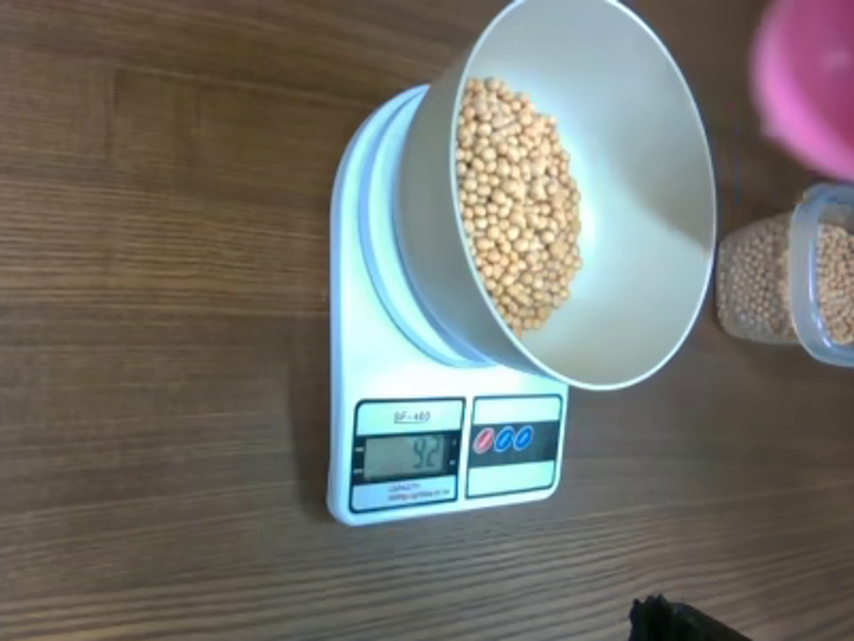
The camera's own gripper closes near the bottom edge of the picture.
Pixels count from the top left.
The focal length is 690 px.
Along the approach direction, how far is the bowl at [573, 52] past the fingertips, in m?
0.281 meters.
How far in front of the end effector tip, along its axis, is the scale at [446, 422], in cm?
23.6 centimeters.
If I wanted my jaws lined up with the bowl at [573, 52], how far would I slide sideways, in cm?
Right by 11.3 centimeters.
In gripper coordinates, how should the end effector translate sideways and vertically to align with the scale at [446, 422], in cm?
Right by 6.0 centimeters, down by 9.9 centimeters.
